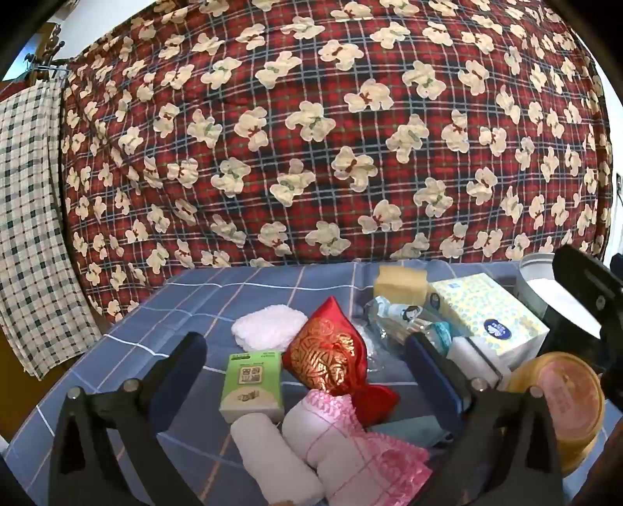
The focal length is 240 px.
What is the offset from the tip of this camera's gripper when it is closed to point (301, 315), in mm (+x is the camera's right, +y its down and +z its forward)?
(-3, 19, 123)

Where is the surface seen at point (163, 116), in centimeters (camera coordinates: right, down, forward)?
(-28.4, -30.1, 34.5)

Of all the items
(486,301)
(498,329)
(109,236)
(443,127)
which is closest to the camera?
(498,329)

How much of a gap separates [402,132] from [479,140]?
0.16m

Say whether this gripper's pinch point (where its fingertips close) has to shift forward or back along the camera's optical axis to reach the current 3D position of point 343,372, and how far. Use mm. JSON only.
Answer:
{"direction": "forward", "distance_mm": 41}

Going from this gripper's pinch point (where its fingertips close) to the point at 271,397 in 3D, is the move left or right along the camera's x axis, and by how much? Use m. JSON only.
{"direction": "left", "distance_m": 0.026}

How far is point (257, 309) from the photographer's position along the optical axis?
13.02 inches

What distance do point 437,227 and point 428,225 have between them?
0.02 meters

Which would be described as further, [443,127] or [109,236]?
[109,236]

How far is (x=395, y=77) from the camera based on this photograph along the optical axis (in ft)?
0.89

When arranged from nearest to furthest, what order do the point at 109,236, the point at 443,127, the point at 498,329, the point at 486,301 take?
the point at 498,329 < the point at 486,301 < the point at 443,127 < the point at 109,236

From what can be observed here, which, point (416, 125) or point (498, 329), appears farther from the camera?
point (416, 125)

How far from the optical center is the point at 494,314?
169mm

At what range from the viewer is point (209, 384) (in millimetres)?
205

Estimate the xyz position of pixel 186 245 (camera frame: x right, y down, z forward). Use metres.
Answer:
(-0.272, -0.049, 0.498)

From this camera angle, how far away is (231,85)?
1.017 ft

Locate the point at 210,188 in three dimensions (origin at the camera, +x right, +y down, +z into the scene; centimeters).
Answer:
(-17.3, -14.3, 39.7)

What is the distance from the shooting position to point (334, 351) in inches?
7.20

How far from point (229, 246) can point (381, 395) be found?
0.41 meters

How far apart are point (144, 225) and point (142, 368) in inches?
16.65

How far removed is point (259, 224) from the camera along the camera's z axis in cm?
42.4

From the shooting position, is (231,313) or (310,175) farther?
(310,175)

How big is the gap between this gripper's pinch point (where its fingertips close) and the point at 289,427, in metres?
0.07

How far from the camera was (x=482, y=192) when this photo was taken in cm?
33.5

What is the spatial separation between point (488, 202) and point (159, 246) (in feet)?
2.44

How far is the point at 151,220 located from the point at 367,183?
1.619 feet

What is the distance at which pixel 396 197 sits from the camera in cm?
36.6
